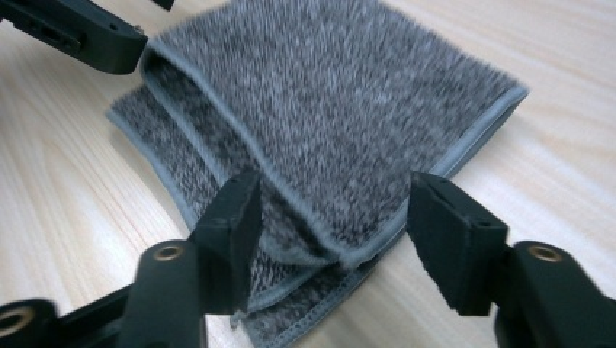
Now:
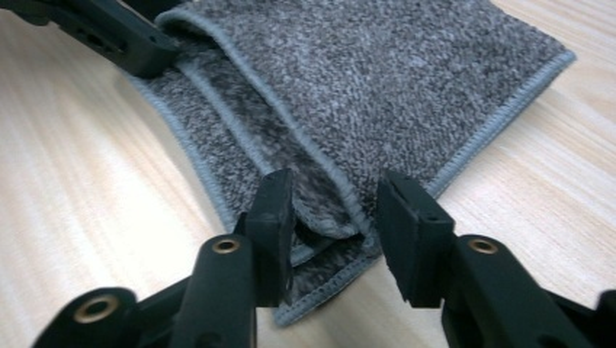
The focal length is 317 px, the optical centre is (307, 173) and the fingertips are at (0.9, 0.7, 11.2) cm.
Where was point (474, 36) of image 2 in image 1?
[433, 74]
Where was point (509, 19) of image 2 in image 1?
[465, 57]
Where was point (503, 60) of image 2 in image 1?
[461, 94]
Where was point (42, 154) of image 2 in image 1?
[30, 212]
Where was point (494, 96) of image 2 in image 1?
[454, 128]
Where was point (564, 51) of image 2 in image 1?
[516, 86]
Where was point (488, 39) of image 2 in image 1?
[447, 76]
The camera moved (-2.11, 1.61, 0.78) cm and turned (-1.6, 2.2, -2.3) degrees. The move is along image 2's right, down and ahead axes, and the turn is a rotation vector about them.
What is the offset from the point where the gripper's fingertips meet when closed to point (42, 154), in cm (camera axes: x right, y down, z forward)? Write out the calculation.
Same point in image 1: (30, 212)
Lens distortion: small
Corrected for the turn = (30, 212) rotated by (1.6, -2.2, 2.3) degrees = (7, 193)
Parallax in y = 193 − 154 = 39 px
Pixels from centre = 193 − 173 = 20 px
Depth = (focal length × move down − pixels from centre × move ahead) / parallax = (317 × 1.61 − 20 × 0.78) / 39 = (510.37 − 15.6) / 39 = 494.77 / 39 = 12.7 cm
Right of the camera = (x − centre x) × depth / focal length = (42 − 307) × 12.7 / 317 = -10.6 cm
Down from the camera = (y − centre y) × depth / focal length = (154 − 173) × 12.7 / 317 = -0.8 cm
From the fingertips = (right, down, depth) − fingertips = (-10.6, -0.8, 12.7) − (0.9, 0.7, 11.2) = (-11.5, -1.5, 1.5) cm
Between the fingers? no
